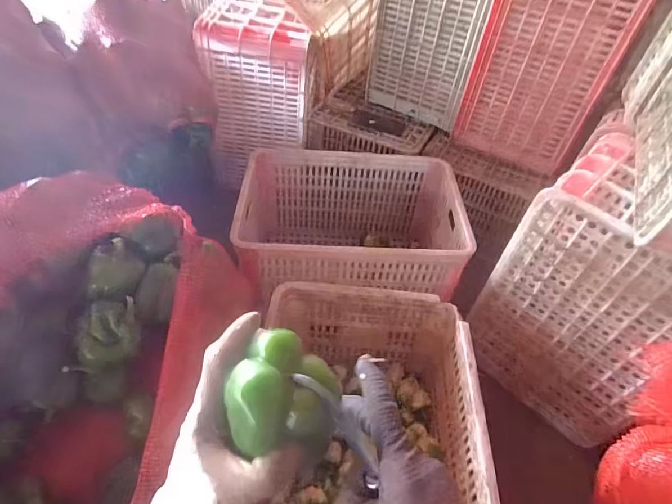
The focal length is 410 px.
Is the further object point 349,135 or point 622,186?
point 349,135

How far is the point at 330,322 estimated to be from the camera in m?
0.835

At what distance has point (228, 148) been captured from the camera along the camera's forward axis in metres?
1.221

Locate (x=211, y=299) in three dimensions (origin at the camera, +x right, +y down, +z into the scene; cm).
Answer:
(-20.8, 8.0, 69.4)

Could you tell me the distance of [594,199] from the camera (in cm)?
66.3

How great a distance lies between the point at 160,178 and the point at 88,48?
0.985 ft

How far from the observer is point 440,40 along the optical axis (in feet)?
3.350

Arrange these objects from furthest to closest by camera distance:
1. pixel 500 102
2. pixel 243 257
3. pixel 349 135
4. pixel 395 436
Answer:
1. pixel 349 135
2. pixel 500 102
3. pixel 243 257
4. pixel 395 436

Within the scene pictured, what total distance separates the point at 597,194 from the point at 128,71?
95.0 cm

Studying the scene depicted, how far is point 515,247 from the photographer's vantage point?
2.512 feet

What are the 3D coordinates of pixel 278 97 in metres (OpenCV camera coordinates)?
(-0.155, -0.417, 1.117)

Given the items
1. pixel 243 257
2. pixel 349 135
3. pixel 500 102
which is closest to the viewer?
pixel 243 257

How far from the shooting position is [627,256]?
623 millimetres

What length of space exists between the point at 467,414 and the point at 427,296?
8.27 inches

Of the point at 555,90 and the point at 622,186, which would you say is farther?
the point at 555,90

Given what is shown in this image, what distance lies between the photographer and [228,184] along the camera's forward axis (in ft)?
4.204

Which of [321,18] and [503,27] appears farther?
[321,18]

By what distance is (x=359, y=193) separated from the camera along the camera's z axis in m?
1.165

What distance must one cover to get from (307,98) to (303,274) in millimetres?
522

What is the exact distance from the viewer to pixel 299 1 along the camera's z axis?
1.016 m

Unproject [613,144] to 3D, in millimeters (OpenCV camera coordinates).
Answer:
(529, -205, 791)

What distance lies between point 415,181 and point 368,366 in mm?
866

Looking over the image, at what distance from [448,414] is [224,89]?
0.948 metres
